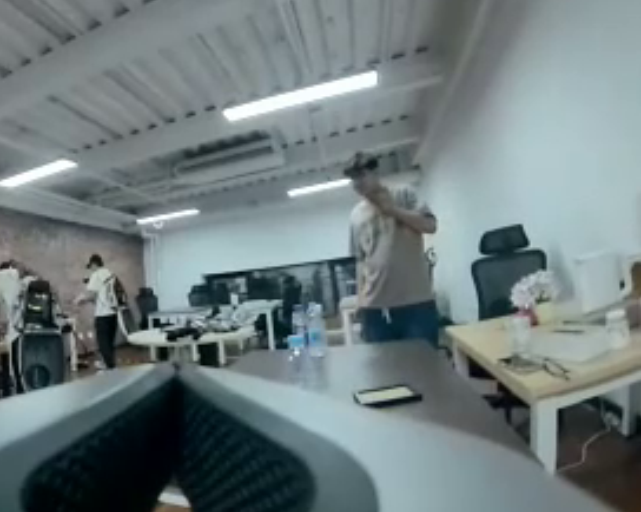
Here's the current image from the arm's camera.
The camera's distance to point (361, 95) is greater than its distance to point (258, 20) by 1.3 m.
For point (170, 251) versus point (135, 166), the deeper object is point (170, 251).
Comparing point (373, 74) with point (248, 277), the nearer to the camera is point (373, 74).
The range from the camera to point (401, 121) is 5.1 m.
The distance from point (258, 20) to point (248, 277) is 3.9 m.
